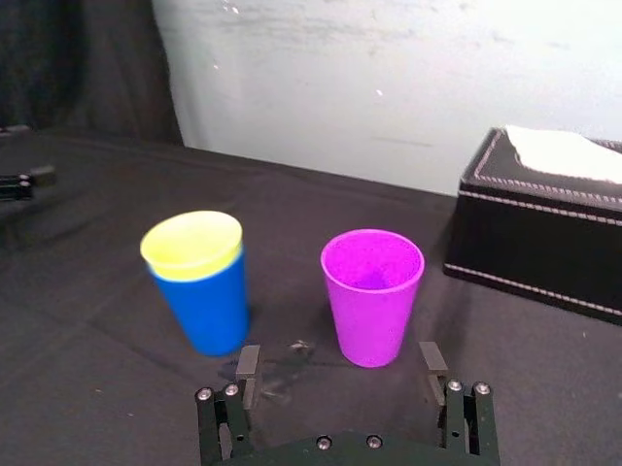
Would you mind estimating how wide the purple cup seen at (371, 292) is? No need to be exact. Answer in a sentence.
=> The real width of the purple cup seen at (371, 292) is roughly 55 mm.
I need to know which is nearer the camera, the yellow-green cup seen at (191, 244) or the purple cup seen at (371, 292). Answer in a sentence.
=> For the yellow-green cup seen at (191, 244) versus the purple cup seen at (371, 292), closer to the camera is the purple cup.
Tell me how far into the scene the blue cup seen at (209, 306) sits, measured from the camera. No need to be exact. Answer in a sentence.
=> Along the camera's viewing axis, the blue cup seen at (209, 306) is 247 mm out.
What is the true length of the purple cup seen at (371, 292), not its size in pixels? No need to be exact. Answer in a sentence.
=> Along its longest axis, the purple cup seen at (371, 292) measures 92 mm.
